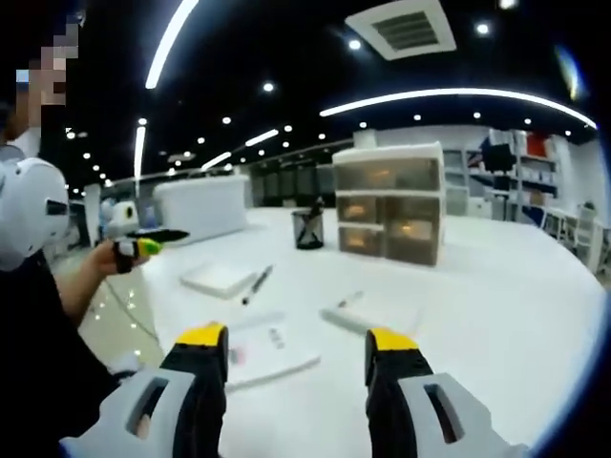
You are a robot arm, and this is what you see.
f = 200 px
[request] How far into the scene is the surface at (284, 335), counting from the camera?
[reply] 20.0 cm
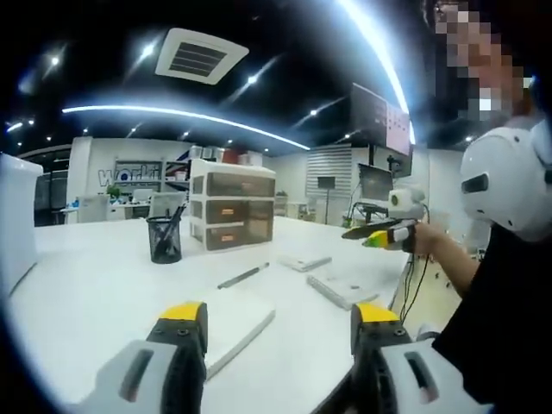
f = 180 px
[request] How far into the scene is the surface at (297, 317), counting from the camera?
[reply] 21.5 cm
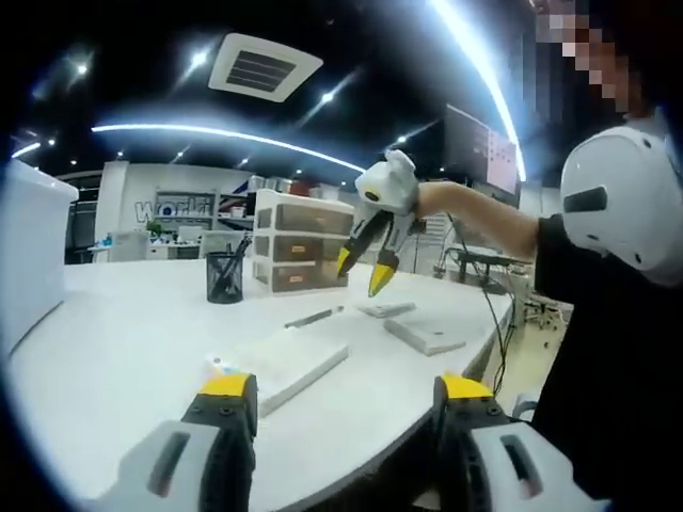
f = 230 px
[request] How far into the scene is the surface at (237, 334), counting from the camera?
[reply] 28.0 cm
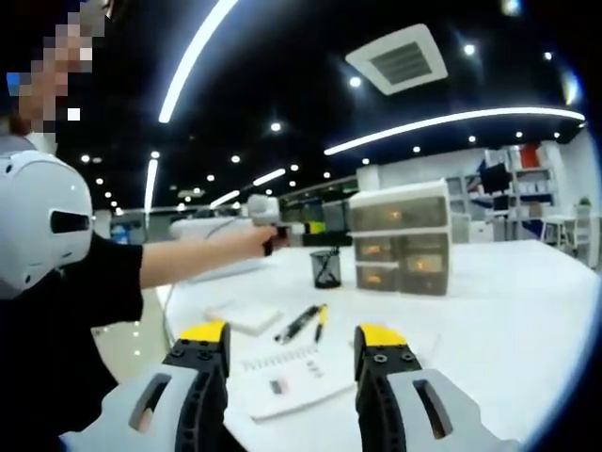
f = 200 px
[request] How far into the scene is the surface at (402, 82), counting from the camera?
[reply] 156.2 cm
